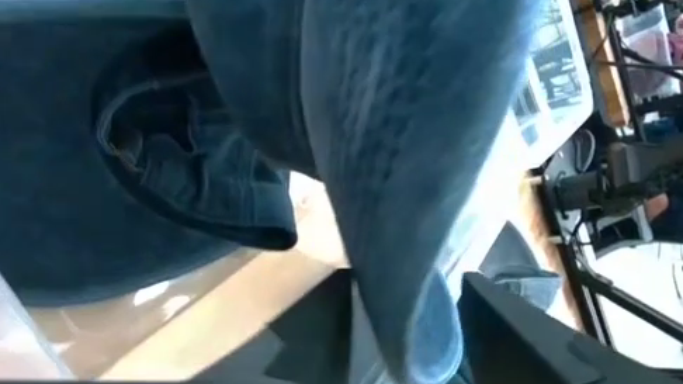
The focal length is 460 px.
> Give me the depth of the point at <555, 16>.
Approx. 483 millimeters.
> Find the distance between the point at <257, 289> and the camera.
Approx. 295 millimeters.
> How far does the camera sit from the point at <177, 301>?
Approx. 255 millimeters.
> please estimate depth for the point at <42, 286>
Approx. 201 millimeters.
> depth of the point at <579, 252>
Approx. 776 millimeters.
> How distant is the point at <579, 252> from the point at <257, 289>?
Approx. 679 millimeters.
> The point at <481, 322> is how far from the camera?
Approx. 89 millimeters.
